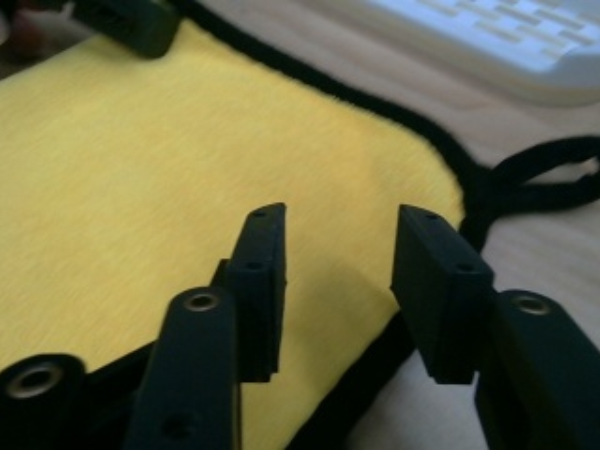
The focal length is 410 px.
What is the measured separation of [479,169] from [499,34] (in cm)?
7.7

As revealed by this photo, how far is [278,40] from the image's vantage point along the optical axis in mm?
202

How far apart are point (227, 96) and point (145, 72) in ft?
0.135

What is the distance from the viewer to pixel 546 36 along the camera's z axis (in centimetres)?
17.4

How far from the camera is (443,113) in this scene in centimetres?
16.8

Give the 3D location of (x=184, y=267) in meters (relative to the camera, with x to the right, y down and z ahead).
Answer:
(-0.036, 0.013, 0.130)

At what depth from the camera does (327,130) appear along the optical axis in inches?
6.19

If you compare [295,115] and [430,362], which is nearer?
[430,362]

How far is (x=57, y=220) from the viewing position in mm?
143

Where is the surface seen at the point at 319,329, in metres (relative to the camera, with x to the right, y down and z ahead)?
(0.006, 0.030, 0.116)

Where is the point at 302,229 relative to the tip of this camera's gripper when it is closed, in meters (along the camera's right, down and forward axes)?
(-0.010, -0.005, 0.022)

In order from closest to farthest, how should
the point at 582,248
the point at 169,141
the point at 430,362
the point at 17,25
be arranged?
1. the point at 430,362
2. the point at 582,248
3. the point at 169,141
4. the point at 17,25

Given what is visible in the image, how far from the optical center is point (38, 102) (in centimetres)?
17.5

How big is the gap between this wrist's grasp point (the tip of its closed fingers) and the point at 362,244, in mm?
15

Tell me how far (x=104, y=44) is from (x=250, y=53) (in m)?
0.068

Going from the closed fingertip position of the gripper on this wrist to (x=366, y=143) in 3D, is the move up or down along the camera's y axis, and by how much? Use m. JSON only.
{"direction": "up", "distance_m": 0.037}

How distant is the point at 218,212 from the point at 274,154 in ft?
0.102

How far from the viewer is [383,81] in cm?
18.1

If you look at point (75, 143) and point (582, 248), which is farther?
point (75, 143)

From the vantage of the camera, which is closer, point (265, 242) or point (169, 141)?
point (265, 242)

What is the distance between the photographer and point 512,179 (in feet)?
0.469

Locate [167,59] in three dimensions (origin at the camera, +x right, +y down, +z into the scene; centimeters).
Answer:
(-5.9, -7.4, 18.2)

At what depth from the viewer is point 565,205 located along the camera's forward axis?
13.8 centimetres

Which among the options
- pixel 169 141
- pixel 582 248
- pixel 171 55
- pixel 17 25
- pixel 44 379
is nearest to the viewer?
pixel 44 379

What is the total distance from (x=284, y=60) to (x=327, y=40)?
0.032 metres

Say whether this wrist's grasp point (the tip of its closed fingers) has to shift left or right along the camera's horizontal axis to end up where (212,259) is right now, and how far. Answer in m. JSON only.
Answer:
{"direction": "left", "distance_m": 0.038}

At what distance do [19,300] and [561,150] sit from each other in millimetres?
191
